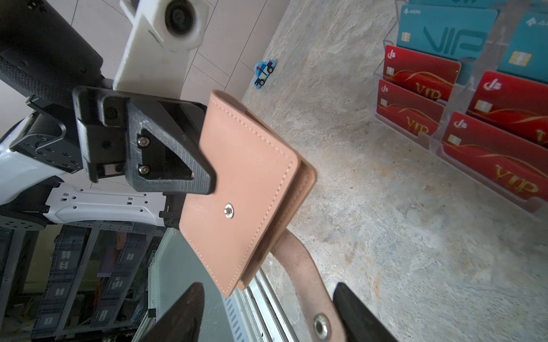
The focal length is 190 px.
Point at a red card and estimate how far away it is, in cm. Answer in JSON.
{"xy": [423, 73], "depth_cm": 20.1}
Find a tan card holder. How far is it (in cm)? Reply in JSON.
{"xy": [233, 225], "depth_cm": 11.7}
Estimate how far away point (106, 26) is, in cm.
49.3
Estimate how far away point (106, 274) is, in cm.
197.2
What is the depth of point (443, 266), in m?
0.193
